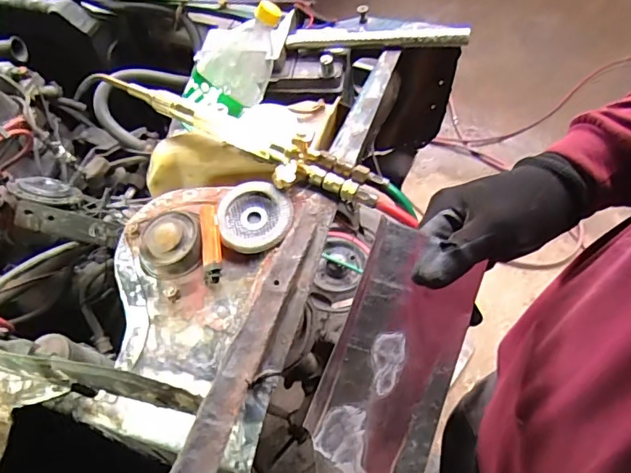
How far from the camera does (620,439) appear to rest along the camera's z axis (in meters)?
0.28

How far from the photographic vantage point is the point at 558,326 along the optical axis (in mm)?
356

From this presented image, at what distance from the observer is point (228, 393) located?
404 millimetres

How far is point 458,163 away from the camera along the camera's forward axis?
6.659 feet

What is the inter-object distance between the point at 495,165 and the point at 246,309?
182.3cm

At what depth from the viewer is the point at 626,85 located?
2291 mm

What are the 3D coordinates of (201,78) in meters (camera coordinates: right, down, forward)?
(-0.148, -0.206, 0.632)

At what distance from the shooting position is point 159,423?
1.499 feet

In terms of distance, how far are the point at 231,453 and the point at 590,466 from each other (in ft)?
0.93

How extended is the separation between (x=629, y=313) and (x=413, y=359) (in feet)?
0.52

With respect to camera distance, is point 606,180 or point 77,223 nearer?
point 606,180

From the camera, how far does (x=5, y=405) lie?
484 millimetres

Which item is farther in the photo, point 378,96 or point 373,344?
point 378,96

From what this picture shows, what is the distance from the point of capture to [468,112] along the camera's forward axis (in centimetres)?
218.4

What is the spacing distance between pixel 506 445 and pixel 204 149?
1.441 ft

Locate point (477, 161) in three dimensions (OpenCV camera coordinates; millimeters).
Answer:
(688, -318, 2056)

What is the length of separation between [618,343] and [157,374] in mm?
389

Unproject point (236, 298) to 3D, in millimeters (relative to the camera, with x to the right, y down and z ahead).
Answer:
(-79, 63, 490)

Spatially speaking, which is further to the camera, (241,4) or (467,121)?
(467,121)

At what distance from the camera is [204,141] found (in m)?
0.58

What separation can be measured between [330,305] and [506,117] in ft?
4.31

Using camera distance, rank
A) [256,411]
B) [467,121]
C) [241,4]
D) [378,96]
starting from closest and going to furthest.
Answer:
[256,411]
[378,96]
[241,4]
[467,121]

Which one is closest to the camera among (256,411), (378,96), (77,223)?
(256,411)
